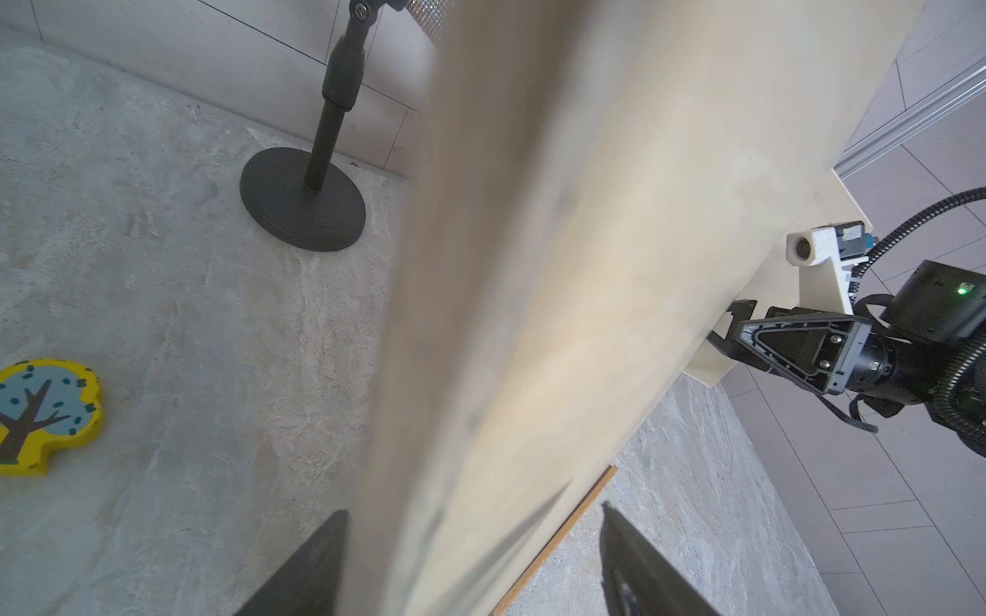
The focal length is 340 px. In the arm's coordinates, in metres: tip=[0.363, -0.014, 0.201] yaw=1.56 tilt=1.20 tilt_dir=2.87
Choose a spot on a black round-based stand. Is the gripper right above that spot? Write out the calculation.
Black round-based stand: at (316, 221)
Going straight down, the gripper lands at: (479, 518)
Gap right in the image ≈ -0.076 m
Gap up in the image ≈ 0.255 m
Image right, in the arm's axes = (cos(yaw), sin(yaw)) = (cos(1.56), sin(1.56)) = (0.011, 1.000)
Image up, in the arm's axes = (-sin(yaw), cos(yaw)) = (-1.000, 0.011)
Move = gap right × image right + gap up × image up = -0.076 × (0.011, 1.000) + 0.255 × (-1.000, 0.011) = (-0.256, -0.073) m
New position = tip + move = (0.363, -0.014) + (-0.256, -0.073) = (0.107, -0.087) m
Distance to move = √((-0.256)² + (-0.073)²) = 0.266 m
Lined up (within 0.02 m)? 0.266 ≥ 0.02, so no
